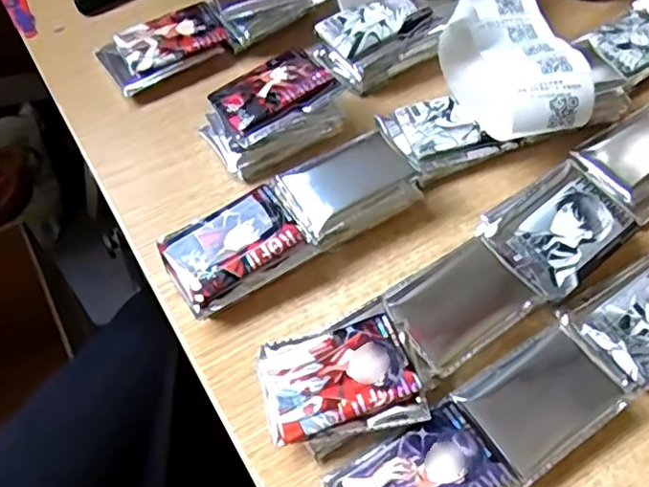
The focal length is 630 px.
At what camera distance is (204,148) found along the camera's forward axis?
46.7 cm

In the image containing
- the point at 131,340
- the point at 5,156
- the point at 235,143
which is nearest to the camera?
the point at 235,143

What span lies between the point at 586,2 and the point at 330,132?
0.293 m

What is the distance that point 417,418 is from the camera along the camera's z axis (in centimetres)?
35.3

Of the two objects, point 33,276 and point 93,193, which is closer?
point 33,276

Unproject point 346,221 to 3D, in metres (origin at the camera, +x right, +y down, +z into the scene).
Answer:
(0.014, -0.015, 0.417)

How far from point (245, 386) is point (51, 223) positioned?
31.64 inches

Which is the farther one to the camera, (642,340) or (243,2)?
(243,2)

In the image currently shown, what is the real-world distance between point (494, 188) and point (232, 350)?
0.225m

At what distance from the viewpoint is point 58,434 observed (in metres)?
0.502

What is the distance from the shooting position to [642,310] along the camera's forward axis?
1.340ft

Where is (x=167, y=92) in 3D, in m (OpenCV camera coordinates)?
(-0.121, -0.117, 0.483)

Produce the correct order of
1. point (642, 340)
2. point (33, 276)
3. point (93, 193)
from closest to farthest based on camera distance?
point (642, 340), point (33, 276), point (93, 193)

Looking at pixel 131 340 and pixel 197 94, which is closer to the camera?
pixel 197 94

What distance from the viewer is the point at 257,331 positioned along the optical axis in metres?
0.401

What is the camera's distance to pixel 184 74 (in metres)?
0.487

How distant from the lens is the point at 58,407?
1.707ft

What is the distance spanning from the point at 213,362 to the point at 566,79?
1.003ft

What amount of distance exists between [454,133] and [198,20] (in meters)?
0.220

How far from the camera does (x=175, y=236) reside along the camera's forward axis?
16.29 inches

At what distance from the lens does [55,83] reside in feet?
1.599

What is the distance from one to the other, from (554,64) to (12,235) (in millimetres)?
661

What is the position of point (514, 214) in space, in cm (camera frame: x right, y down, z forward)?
(13.2, -2.0, 43.6)
